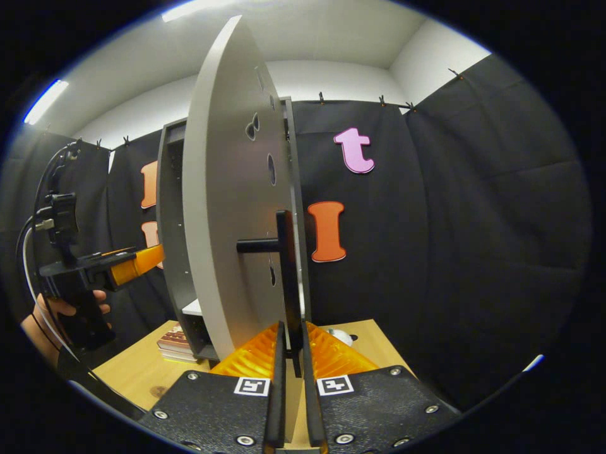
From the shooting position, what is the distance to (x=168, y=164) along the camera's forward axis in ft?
1.636

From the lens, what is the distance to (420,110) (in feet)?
2.630

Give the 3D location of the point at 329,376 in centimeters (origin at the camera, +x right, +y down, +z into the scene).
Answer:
(1.3, 7.5, 6.7)

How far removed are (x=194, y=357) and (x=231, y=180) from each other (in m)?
0.686

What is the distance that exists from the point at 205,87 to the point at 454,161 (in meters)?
1.028

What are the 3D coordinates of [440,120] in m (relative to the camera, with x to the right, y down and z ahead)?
(0.716, -0.619, 0.711)

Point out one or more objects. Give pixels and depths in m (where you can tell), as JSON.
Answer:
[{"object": "door", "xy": [225, 208], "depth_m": 0.121}, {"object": "wooden table", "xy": [136, 378]}]

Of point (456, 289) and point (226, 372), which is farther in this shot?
point (456, 289)

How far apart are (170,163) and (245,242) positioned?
1.894 feet

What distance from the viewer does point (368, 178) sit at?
854 millimetres

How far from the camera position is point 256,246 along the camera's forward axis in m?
0.130

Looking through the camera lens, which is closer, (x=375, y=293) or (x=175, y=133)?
(x=175, y=133)

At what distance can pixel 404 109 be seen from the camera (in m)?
0.895

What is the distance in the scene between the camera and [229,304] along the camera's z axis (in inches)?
4.31

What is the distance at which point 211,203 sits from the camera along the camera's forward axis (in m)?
0.104

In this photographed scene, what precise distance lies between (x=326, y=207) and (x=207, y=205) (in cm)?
76.1

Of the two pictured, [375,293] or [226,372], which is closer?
[226,372]

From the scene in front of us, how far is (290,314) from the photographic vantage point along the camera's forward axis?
123mm
